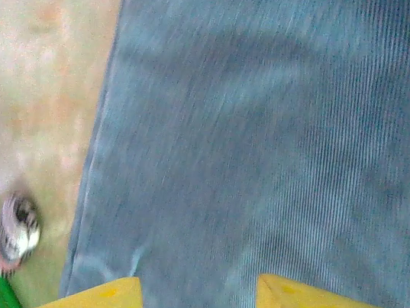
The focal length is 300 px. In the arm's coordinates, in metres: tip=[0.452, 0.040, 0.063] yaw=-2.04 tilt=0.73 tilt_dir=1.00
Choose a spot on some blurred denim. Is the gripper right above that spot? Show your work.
Blurred denim: pixel (268, 142)
Spot straight below the gripper: (277, 222)
Offset right in the image ≈ -0.006 m
Offset up in the image ≈ 0.035 m
Image right, in the arm's axes = (cos(yaw), sin(yaw)) = (cos(-2.04), sin(-2.04)) = (-0.452, -0.892)
Image up, in the arm's axes = (-sin(yaw), cos(yaw)) = (0.892, -0.452)
Move = offset right × image right + offset up × image up = -0.006 × (-0.452, -0.892) + 0.035 × (0.892, -0.452) = (0.034, -0.010) m
Goal = tip + move = (0.452, 0.040) + (0.034, -0.010) = (0.486, 0.030) m
Length of the move = √(0.034² + (-0.010)²) = 0.035 m
Lined up (within 0.02 m)? 0.035 ≥ 0.02, so no
